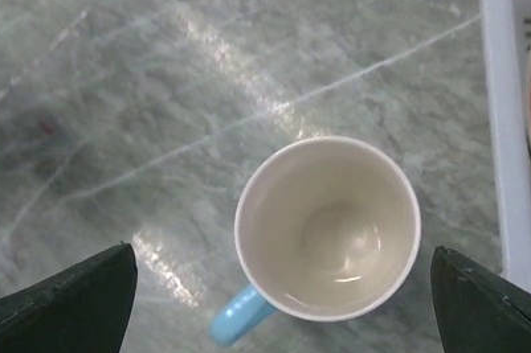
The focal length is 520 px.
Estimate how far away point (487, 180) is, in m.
0.324
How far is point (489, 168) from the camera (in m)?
0.325
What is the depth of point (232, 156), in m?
0.350
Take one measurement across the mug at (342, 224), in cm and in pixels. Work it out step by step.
Physical size ≈ 8.2 cm
Edge pixels: (235, 249), (419, 208)
Apparent size = √((419 − 235)² + (249 − 208)²) = 189 px
